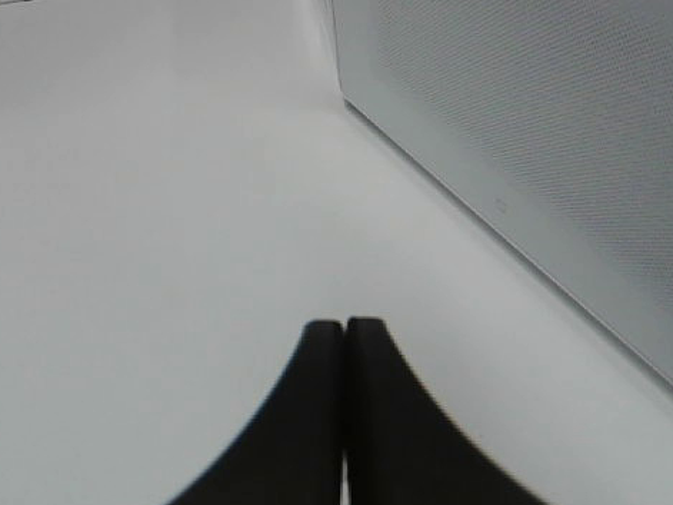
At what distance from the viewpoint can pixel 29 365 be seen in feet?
1.441

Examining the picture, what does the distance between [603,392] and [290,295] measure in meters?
0.190

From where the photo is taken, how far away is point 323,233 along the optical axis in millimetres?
480

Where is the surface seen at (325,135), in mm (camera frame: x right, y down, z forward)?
(-9, -91, 540)

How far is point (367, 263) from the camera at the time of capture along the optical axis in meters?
0.462

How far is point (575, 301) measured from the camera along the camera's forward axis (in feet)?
1.412

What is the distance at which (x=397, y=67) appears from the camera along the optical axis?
0.456 metres

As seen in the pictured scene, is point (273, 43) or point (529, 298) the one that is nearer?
point (529, 298)

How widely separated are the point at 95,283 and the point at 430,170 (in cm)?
24.0

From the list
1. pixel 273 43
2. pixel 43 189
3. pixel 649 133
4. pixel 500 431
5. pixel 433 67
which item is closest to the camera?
pixel 649 133

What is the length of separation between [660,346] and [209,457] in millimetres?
246

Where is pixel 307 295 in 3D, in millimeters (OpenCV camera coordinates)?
(-18, 27, 451)

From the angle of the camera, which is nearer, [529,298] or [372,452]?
[372,452]

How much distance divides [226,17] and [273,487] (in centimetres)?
63.6

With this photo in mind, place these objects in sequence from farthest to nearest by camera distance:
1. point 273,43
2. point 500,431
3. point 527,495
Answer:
point 273,43
point 500,431
point 527,495

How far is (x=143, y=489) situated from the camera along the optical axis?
0.387 metres

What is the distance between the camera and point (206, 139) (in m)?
0.550

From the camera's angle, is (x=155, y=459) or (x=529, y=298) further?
(x=529, y=298)

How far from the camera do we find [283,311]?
44.6cm

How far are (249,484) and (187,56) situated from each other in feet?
1.948

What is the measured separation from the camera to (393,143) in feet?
1.729

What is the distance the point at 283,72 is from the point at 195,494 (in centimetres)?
55.2

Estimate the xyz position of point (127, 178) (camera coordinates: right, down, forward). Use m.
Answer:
(-0.157, -0.056, 0.532)
